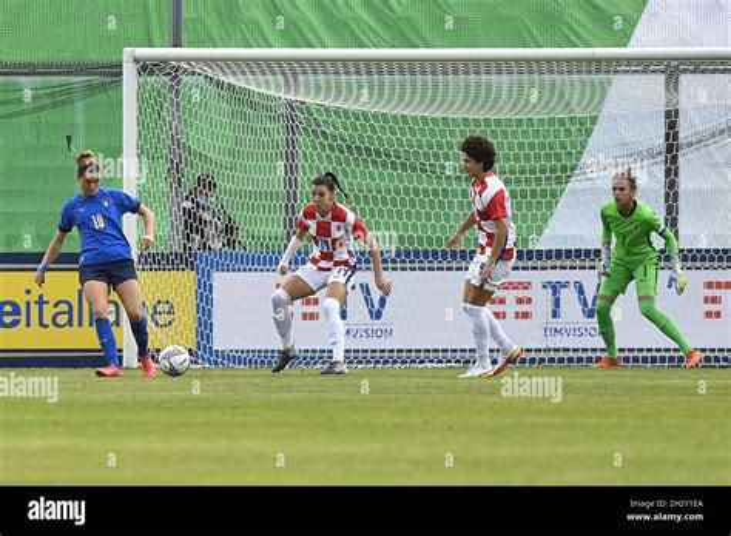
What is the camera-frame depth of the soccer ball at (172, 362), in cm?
1828.1
